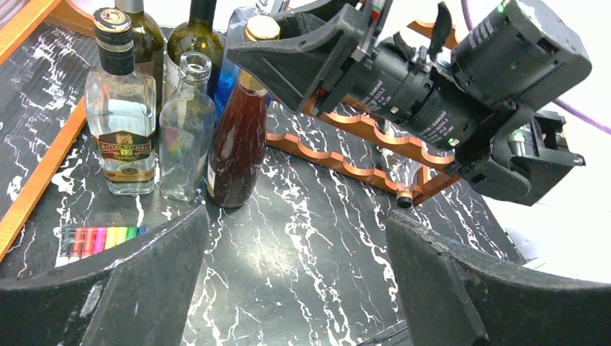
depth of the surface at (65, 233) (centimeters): 40.0
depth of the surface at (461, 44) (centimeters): 22.5
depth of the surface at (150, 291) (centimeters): 9.2
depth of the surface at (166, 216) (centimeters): 46.9
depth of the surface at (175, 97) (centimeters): 32.7
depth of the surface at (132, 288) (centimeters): 8.2
